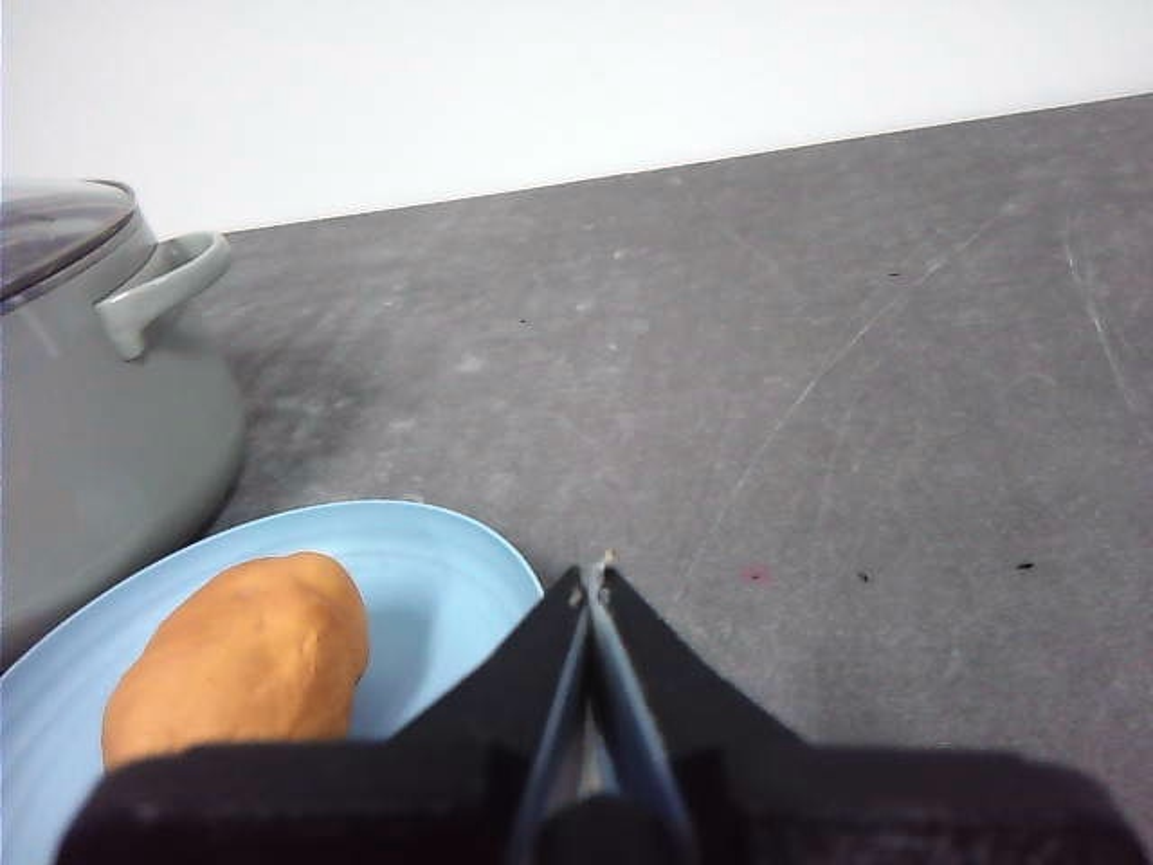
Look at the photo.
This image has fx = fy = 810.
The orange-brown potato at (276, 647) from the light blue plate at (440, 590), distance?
They're about 8.6 cm apart.

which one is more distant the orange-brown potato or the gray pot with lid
Farther: the gray pot with lid

